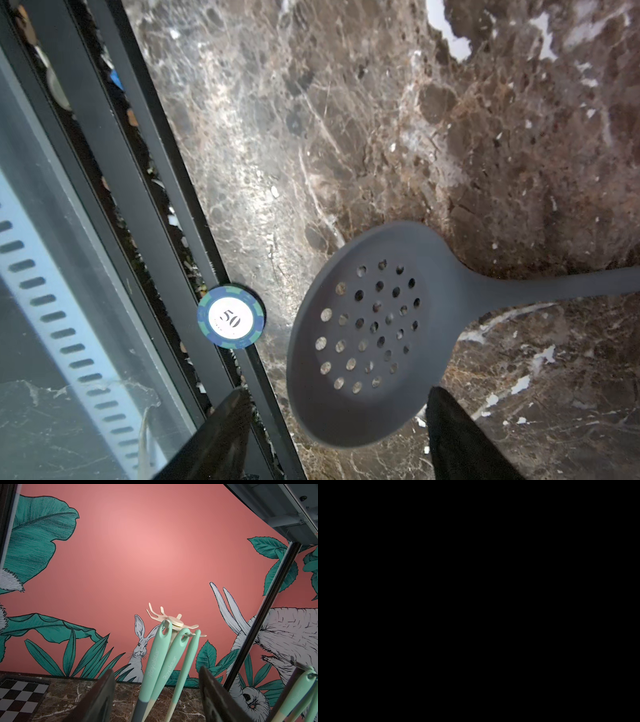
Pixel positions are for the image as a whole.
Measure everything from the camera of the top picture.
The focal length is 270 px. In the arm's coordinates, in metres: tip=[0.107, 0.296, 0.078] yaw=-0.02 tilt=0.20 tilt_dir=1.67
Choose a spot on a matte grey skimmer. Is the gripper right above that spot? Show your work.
Matte grey skimmer: pixel (371, 332)
Going straight down, the gripper lands at: (339, 345)
Gap right in the image ≈ 0.017 m
Gap up in the image ≈ -0.001 m
Image right, in the arm's axes = (cos(yaw), sin(yaw)) = (cos(-0.02), sin(-0.02)) = (1.000, -0.020)
Image up, in the arm's axes = (-sin(yaw), cos(yaw)) = (0.020, 1.000)
Move = gap right × image right + gap up × image up = 0.017 × (1.000, -0.020) + (-0.001) × (0.020, 1.000) = (0.017, -0.001) m
New position = tip + move = (0.107, 0.296) + (0.017, -0.001) = (0.124, 0.295) m
Distance to move = √(0.017² + (-0.001)²) = 0.017 m
Lined up (within 0.02 m)? 0.017 < 0.02, so yes
